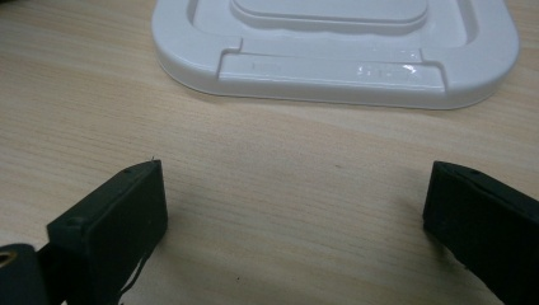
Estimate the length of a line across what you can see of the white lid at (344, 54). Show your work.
True size ~ 15.5 cm
Endpoints: (158, 54), (516, 54)
Apparent size = 516 - 158 = 358 px
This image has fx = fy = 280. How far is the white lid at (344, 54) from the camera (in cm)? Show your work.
Distance from the camera = focal length * true size / apparent size = 280 * 15.5 / 358 = 12.1 cm
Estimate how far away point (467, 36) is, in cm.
13.1
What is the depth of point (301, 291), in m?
0.088
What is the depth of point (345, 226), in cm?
9.7
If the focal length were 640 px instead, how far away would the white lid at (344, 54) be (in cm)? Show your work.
Distance from the camera = focal length * true size / apparent size = 640 * 15.5 / 358 = 27.7 cm
